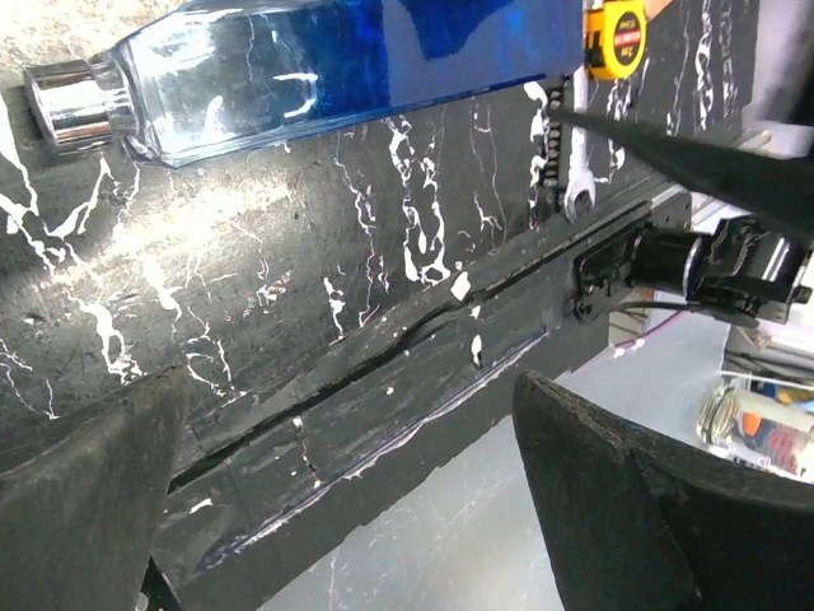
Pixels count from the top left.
In photo terms, if a rope tied to the bottle at [206, 96] is pulled leftwards, does the bottle at [206, 96] move away from the centre or toward the centre? away from the centre
Which direction, left or right, should a viewer glance to move from the bottle at [206, 96] over to the silver cap at [68, 98] in this picture? left
